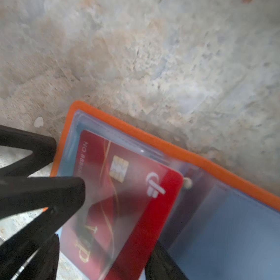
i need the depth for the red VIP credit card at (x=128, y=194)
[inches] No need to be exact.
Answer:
Approximately 3 inches
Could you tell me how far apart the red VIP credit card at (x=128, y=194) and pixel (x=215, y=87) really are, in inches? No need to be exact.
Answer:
Approximately 2 inches
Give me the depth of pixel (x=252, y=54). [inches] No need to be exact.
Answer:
Approximately 3 inches
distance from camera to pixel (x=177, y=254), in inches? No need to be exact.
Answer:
Approximately 4 inches
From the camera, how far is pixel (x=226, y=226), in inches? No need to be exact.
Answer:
Approximately 3 inches
